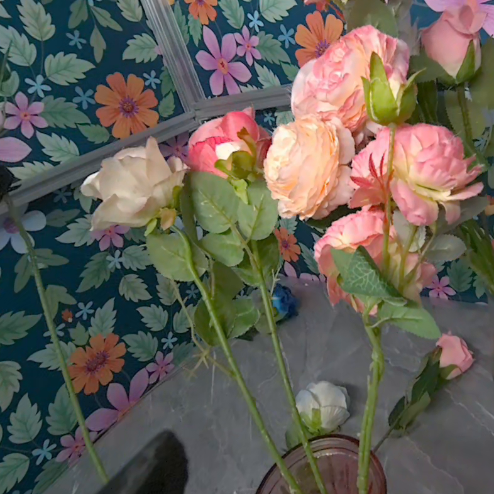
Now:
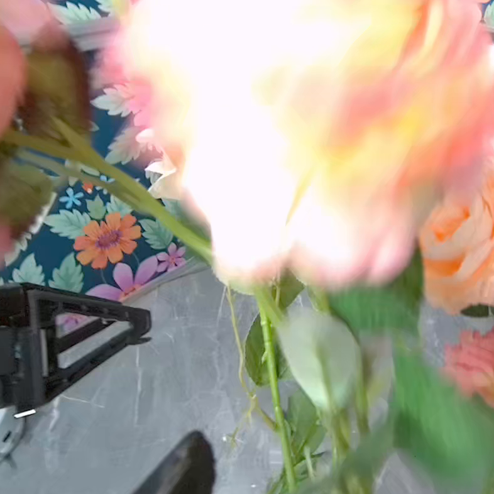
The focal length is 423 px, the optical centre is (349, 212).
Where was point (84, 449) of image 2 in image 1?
out of view
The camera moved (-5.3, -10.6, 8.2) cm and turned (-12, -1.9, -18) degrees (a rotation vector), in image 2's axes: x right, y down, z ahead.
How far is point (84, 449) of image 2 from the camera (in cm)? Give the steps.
Same point in image 1: out of view, so can't triangulate
Depth ≈ 52.8 cm
